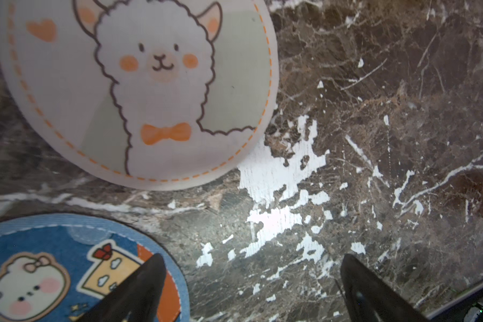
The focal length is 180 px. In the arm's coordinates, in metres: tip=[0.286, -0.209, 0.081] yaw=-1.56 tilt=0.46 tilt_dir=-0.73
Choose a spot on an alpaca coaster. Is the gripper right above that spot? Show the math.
Alpaca coaster: pixel (156, 83)
Where the gripper would land: (228, 209)
Gap right in the picture ≈ -0.051 m
Gap up in the picture ≈ 0.098 m
Picture right, in the arm's axes = (cos(yaw), sin(yaw)) = (cos(-1.56), sin(-1.56)) = (0.011, -1.000)
Picture up, in the arm's axes = (-sin(yaw), cos(yaw)) = (1.000, 0.011)
Move = gap right × picture right + gap up × picture up = -0.051 × (0.011, -1.000) + 0.098 × (1.000, 0.011) = (0.097, 0.052) m
Target = tip + move = (0.286, -0.209) + (0.097, 0.052) = (0.383, -0.157) m
Length of the move = √(0.097² + 0.052²) = 0.110 m
Lined up (within 0.02 m)? 0.110 ≥ 0.02, so no
